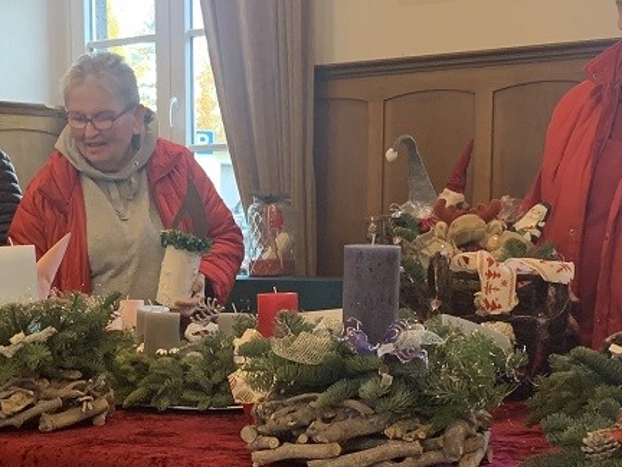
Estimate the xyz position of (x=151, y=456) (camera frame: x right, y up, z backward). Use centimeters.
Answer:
(-18, -25, -127)

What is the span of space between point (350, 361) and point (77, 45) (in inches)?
177

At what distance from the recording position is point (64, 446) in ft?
4.37

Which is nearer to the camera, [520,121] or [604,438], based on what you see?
[604,438]

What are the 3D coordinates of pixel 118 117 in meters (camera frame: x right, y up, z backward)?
(-0.42, 0.25, -2.54)

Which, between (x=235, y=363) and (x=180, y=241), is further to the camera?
(x=180, y=241)

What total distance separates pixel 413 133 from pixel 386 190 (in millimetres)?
226

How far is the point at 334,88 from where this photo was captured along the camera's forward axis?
430cm

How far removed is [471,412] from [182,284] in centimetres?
89

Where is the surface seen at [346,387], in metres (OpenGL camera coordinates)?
(0.04, -0.16, -1.18)

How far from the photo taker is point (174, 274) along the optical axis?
1.99 meters

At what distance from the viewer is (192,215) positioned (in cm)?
265

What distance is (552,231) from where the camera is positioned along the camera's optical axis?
222 centimetres

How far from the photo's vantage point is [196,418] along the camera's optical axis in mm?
1524

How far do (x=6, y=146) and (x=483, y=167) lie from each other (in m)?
2.29

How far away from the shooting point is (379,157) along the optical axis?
13.8 ft

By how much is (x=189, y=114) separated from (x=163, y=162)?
235 cm

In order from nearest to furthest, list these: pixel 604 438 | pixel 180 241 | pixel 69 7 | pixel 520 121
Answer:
pixel 604 438 → pixel 180 241 → pixel 520 121 → pixel 69 7

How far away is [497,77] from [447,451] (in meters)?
2.94

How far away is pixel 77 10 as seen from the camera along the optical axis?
5.44 meters

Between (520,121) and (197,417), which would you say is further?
(520,121)

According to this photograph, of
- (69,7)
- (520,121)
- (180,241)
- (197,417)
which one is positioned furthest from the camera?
(69,7)

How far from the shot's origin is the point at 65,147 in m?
2.62
